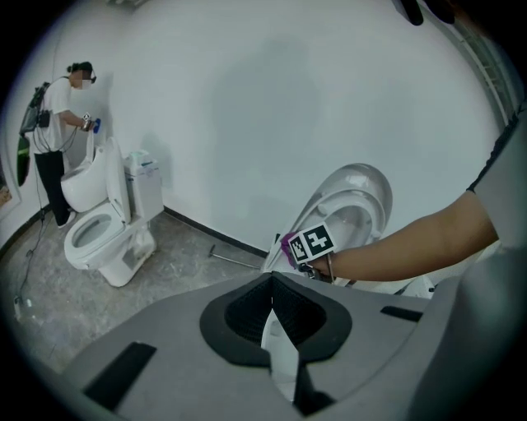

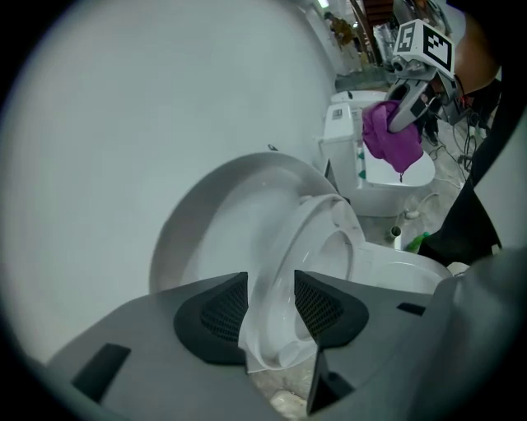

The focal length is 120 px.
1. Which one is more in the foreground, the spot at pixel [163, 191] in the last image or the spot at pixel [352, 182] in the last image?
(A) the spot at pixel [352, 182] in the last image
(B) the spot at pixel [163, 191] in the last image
B
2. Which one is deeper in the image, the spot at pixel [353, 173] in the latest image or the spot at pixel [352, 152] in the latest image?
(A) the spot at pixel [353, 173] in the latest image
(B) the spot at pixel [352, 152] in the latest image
A
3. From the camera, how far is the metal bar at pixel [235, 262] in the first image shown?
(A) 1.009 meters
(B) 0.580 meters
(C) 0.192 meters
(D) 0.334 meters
A
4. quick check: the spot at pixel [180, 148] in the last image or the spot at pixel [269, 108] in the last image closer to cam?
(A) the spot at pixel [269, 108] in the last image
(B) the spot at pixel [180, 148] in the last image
B
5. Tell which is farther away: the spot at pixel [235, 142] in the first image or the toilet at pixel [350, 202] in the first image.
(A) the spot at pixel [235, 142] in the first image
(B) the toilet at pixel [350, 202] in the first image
A
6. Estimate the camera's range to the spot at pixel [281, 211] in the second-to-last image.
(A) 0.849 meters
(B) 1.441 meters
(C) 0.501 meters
A
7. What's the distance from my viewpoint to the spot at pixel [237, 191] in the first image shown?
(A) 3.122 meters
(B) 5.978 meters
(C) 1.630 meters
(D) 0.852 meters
D
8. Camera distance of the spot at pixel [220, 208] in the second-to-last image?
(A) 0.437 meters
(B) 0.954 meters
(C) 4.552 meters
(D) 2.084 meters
B
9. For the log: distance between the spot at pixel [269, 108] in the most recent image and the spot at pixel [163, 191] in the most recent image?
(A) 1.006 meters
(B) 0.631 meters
B
